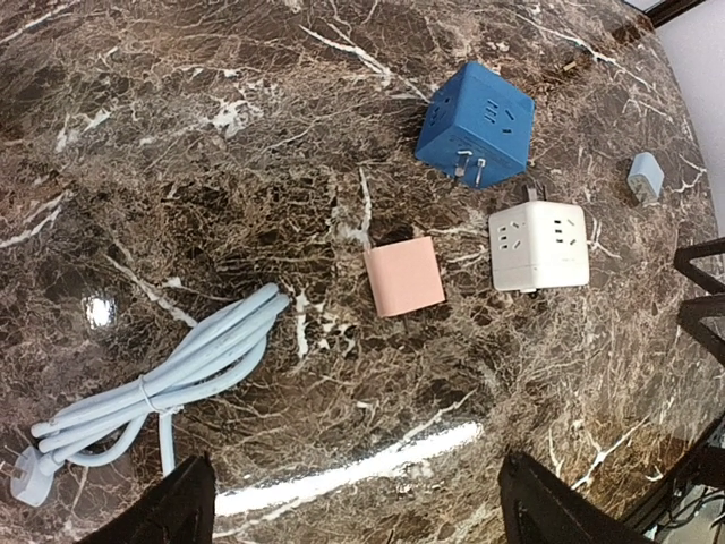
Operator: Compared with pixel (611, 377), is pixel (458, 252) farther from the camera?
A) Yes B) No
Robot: B
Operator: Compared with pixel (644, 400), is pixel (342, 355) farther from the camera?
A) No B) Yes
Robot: A
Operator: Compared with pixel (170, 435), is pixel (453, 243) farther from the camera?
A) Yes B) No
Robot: A
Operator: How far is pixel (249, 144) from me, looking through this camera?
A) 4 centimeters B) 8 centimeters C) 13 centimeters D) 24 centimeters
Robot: D
